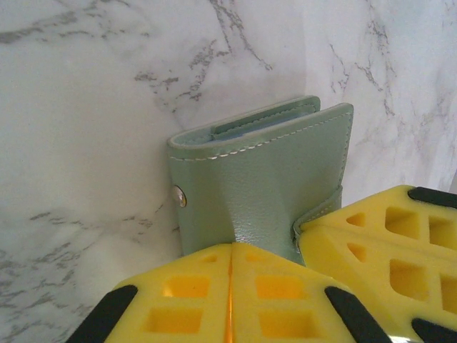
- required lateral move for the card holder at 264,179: Right.
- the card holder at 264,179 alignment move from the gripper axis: Right: 0.4in / up: 1.1in.
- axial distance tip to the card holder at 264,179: 0.3in.
